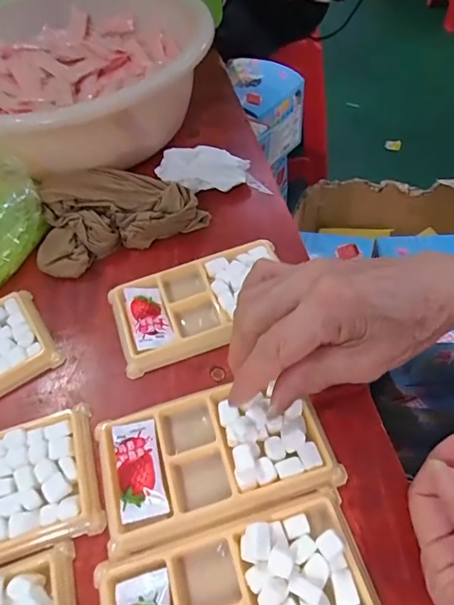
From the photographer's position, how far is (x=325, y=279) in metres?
0.222

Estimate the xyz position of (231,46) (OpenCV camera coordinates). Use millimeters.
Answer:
(10, -582, 1012)

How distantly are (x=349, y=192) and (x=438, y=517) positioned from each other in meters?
0.882

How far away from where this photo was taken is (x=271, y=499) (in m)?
0.250

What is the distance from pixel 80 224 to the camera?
0.369m

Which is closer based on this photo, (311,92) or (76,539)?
(76,539)

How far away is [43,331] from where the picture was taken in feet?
1.094

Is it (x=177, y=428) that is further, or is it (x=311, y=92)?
(x=311, y=92)

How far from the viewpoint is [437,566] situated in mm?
206

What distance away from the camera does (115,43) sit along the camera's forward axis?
50.6cm

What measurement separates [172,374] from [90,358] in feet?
0.208

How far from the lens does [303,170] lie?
1275 mm

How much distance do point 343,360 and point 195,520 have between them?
11.9cm

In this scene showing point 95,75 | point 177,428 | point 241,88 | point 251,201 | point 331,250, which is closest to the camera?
point 177,428

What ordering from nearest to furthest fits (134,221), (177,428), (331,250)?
1. (177,428)
2. (134,221)
3. (331,250)

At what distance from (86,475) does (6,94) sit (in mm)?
402

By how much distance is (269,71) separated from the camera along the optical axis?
2.621 feet

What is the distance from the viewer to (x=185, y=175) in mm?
421

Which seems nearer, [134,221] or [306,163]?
[134,221]

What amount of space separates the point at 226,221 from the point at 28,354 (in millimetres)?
196

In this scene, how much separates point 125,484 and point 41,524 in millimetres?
50

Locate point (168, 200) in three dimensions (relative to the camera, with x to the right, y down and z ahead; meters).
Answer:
(-0.048, -0.084, 0.366)

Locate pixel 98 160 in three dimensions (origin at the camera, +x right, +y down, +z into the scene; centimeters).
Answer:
(-11.4, -12.6, 39.3)
